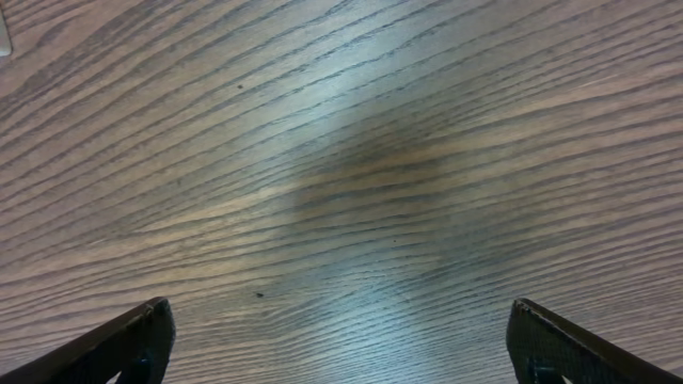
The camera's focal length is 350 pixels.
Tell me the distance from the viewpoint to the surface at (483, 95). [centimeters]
17.2 centimeters, roughly.
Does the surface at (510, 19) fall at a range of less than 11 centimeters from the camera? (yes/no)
No
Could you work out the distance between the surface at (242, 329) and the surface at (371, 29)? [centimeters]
Just about 19.0 centimeters.
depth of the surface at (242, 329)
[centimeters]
That's 21.8 centimeters.
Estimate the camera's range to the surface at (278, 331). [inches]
8.5 inches.
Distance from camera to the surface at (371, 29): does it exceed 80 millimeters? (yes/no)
Yes
